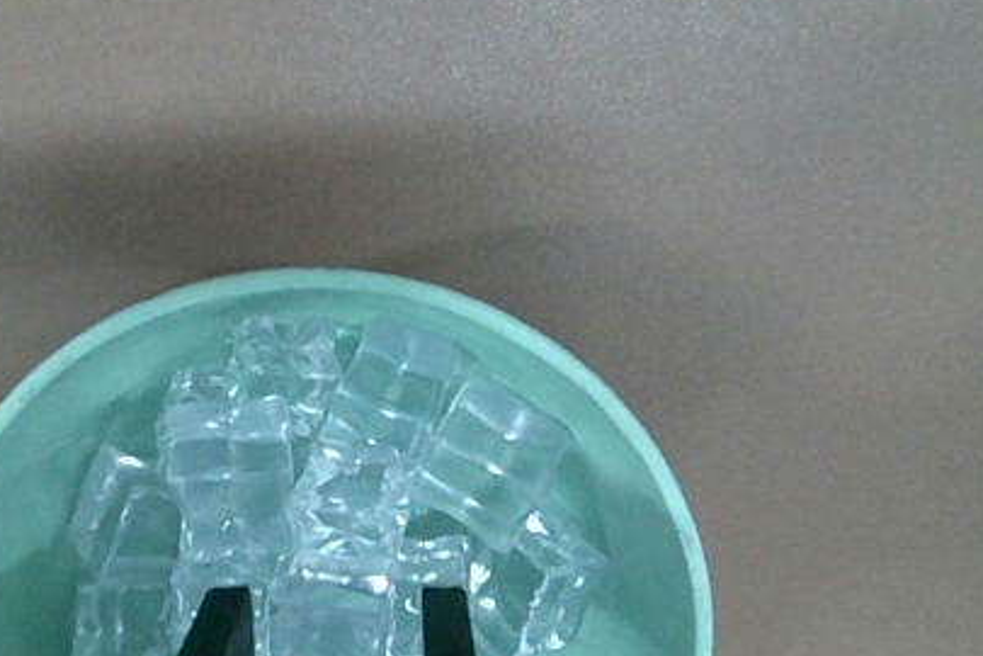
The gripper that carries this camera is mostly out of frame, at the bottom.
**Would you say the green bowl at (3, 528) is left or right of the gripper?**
left

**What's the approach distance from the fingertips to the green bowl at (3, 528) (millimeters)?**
11

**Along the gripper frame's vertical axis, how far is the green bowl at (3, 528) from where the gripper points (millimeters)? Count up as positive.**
16

